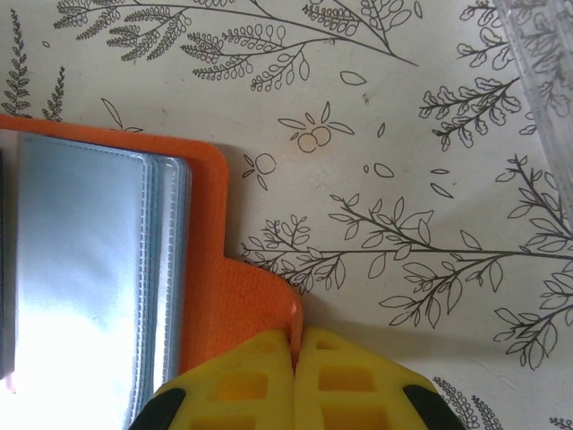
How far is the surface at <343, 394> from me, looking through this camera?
Roughly 6.1 centimeters
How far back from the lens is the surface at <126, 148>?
Roughly 10.3 centimeters
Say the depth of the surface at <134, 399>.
Roughly 10.4 centimeters
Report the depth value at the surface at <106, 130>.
Roughly 10.7 centimeters
